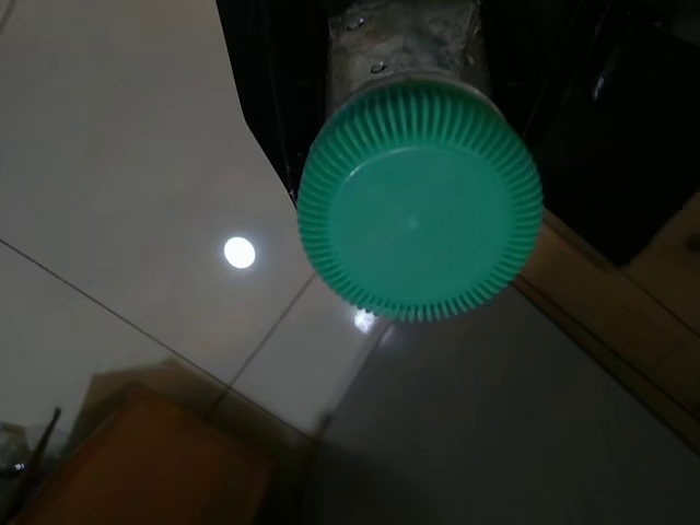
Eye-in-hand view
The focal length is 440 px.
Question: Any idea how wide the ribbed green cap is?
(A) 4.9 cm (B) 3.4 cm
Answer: (B)

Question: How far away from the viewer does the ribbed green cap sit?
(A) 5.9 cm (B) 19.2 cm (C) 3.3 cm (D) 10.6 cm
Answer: (A)

